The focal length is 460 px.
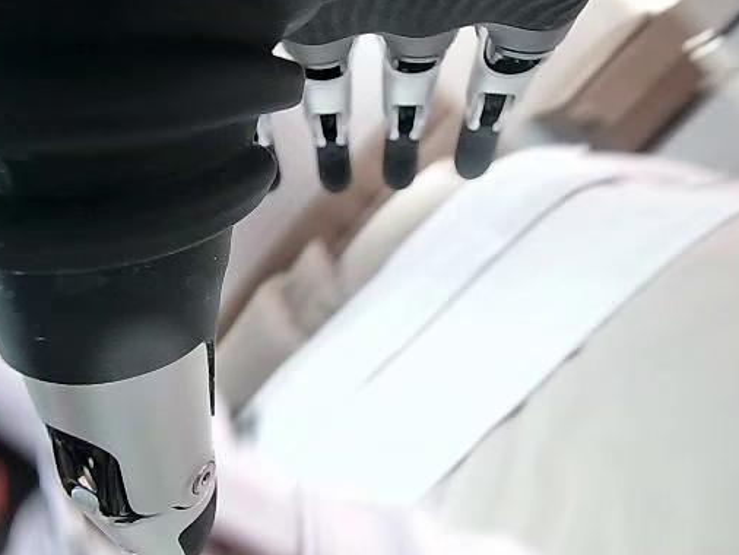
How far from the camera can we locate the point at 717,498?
0.327 metres

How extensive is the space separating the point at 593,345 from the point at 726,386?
0.149m

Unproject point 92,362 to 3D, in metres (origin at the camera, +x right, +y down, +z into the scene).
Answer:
(-0.038, 0.012, 0.061)

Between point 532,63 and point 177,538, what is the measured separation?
5.69 inches

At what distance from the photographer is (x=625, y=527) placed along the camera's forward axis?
0.349 m

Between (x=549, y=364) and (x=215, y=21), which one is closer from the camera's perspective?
(x=215, y=21)

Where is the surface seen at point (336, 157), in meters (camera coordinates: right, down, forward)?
(-0.015, -0.056, 0.219)

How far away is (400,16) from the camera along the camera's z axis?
95mm

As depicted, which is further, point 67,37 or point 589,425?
point 589,425

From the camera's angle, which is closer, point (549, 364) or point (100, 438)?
point (100, 438)

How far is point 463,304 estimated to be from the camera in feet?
2.856

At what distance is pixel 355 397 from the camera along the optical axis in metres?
0.924

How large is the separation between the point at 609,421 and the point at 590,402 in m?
0.035

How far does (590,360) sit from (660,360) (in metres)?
0.075

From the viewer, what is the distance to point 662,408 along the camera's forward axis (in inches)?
15.93

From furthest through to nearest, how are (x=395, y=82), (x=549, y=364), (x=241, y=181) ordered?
(x=549, y=364) → (x=395, y=82) → (x=241, y=181)

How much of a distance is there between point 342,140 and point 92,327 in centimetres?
16.9

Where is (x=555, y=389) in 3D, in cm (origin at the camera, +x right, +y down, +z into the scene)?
(20.1, 12.2, 51.4)

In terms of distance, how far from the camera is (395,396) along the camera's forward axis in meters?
0.808

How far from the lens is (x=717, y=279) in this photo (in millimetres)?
479

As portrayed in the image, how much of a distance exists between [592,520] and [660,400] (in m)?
0.120

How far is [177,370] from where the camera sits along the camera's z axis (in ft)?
0.227

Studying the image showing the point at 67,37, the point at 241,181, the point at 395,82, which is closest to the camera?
the point at 67,37
